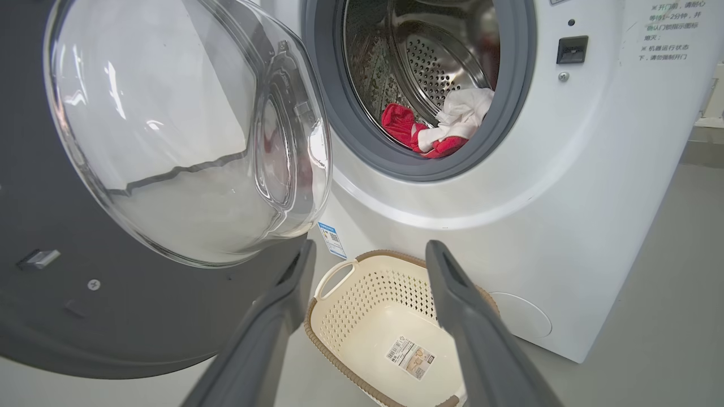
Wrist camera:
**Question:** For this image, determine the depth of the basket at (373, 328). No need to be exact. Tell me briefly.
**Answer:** The distance from the camera to the basket at (373, 328) is 22 inches.

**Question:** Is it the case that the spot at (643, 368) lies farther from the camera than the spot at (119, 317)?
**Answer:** yes

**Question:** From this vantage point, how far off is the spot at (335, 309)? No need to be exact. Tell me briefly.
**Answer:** Measured from the camera, the spot at (335, 309) is 21 inches away.

